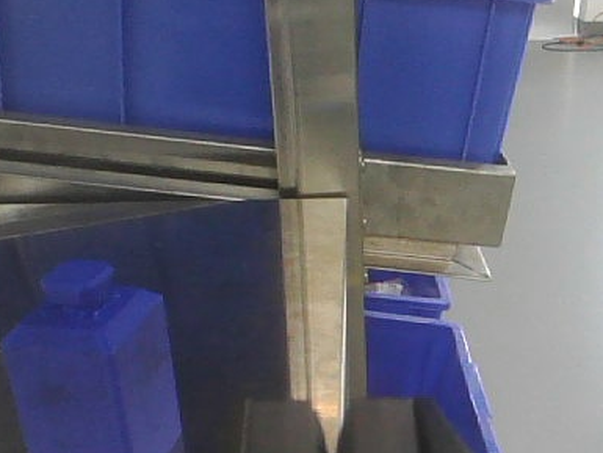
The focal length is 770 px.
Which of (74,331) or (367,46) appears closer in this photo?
(74,331)

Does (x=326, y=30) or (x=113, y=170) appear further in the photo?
(x=113, y=170)

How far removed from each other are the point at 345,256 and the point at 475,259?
0.224 metres

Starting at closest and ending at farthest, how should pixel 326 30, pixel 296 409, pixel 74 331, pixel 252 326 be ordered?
pixel 296 409 < pixel 74 331 < pixel 252 326 < pixel 326 30

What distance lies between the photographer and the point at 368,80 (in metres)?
0.618

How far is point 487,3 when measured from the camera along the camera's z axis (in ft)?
1.948

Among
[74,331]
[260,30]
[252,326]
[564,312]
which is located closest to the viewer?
[74,331]

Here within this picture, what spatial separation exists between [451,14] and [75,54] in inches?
11.62

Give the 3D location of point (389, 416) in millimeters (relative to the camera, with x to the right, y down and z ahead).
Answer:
(12, 26, 106)

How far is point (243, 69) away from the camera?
24.28 inches

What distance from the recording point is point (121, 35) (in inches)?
24.19

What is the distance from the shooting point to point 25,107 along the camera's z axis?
0.639 meters

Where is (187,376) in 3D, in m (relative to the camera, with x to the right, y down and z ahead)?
(-0.053, 0.070, 0.360)

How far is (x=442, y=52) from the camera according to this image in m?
0.609

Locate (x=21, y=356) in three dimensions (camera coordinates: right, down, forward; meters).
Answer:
(-0.099, 0.046, 0.277)

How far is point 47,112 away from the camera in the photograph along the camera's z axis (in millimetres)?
639

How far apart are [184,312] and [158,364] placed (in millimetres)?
116

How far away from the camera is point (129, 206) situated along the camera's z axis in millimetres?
588

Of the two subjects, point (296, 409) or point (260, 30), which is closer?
point (296, 409)

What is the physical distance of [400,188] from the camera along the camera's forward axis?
623 millimetres

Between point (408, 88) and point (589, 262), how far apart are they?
1658 millimetres

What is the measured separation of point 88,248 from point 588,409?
128.6 centimetres

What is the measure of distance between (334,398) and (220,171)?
0.969 ft
